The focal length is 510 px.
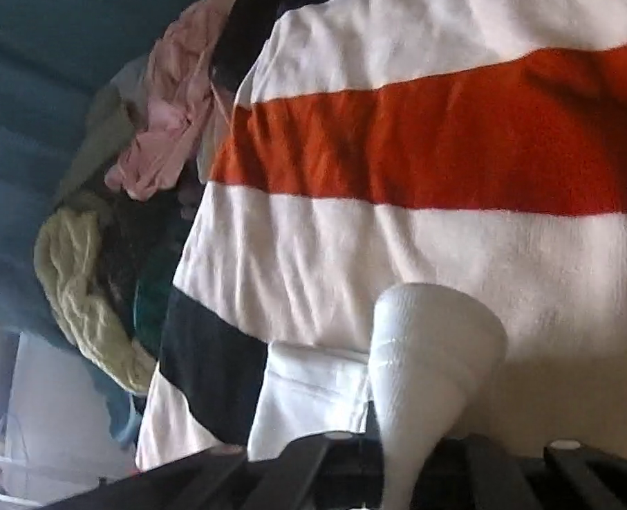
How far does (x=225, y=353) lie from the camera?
414 mm

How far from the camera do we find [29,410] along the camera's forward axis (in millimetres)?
1454

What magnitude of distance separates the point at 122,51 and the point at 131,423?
3.751 feet

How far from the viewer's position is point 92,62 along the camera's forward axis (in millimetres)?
1478

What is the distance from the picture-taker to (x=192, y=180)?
45.25 inches

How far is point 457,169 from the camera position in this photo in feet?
0.816

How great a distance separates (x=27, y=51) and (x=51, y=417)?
1.168 m

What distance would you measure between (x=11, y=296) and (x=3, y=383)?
1.305 feet

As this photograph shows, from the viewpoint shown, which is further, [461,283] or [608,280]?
[461,283]

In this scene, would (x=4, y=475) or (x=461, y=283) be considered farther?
(x=4, y=475)

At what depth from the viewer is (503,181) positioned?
0.219 meters

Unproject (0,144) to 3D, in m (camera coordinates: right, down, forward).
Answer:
(-0.979, -0.352, 1.356)

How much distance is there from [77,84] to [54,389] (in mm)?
963

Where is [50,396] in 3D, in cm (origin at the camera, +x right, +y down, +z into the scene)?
(-87.4, 43.7, 148.3)

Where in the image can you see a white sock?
(431, 351)

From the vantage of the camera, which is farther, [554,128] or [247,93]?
[247,93]

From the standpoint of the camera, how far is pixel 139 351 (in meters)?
1.184

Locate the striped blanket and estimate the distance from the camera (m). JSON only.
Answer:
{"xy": [587, 151], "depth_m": 0.181}

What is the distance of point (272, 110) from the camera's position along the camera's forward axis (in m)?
0.454
